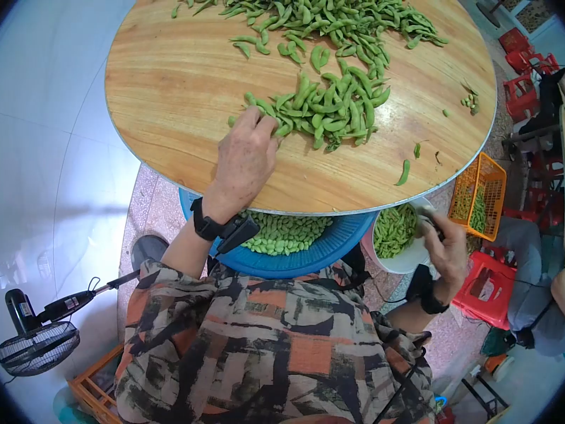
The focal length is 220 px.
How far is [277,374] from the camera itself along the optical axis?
19.0 cm

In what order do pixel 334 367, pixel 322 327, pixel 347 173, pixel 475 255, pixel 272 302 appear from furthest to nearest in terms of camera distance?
1. pixel 475 255
2. pixel 347 173
3. pixel 272 302
4. pixel 322 327
5. pixel 334 367

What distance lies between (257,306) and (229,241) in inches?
4.00

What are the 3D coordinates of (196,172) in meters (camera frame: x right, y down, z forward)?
(-0.145, -0.065, 0.342)

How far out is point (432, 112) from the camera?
0.999 ft

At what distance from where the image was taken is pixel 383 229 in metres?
0.843

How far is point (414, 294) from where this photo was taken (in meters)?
0.329

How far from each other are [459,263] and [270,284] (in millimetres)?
299

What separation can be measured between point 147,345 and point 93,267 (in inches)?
52.20

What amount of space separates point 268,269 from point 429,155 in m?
0.359

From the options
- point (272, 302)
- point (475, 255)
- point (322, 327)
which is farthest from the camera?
point (475, 255)

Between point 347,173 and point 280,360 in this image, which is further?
point 347,173

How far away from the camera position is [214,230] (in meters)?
0.284

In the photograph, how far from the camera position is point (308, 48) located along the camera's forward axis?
1.034ft

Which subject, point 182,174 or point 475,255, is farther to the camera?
point 475,255

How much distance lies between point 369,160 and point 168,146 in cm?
35.0

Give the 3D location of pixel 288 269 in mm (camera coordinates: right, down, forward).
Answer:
(11, 102, 374)

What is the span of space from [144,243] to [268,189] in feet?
3.980

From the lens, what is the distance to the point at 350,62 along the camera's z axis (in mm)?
308

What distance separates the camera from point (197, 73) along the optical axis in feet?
1.092

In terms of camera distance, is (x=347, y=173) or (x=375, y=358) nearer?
(x=375, y=358)

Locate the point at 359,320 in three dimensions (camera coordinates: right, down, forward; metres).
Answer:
(0.116, 0.166, 0.284)

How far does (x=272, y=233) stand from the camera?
459 mm
